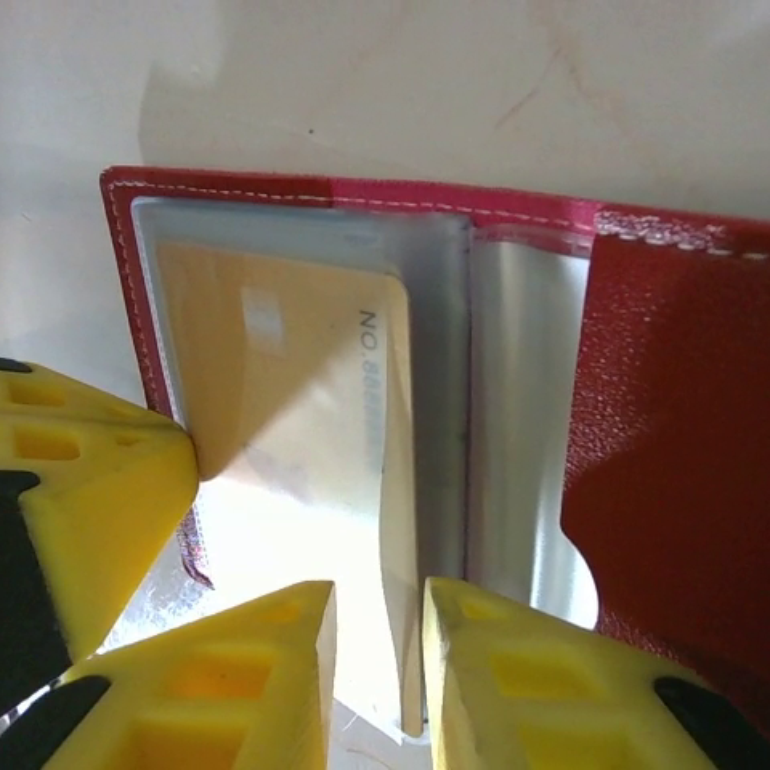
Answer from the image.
> how much do we translate the arm in the plane at right angles to the fingers to target the holder at pixel column 729, row 451
Answer in meters. Tell me briefly.
0.037 m right and 0.036 m up, roughly.
> Along the gripper's forward direction, how far do the fingertips have left to the card at pixel column 281, row 387? Answer in meters. Tell me briefly.
Estimated 0.021 m.
> Should you shift left or right to be lined up with the card at pixel column 281, row 387? Tell me briefly.
From what I can see, left.
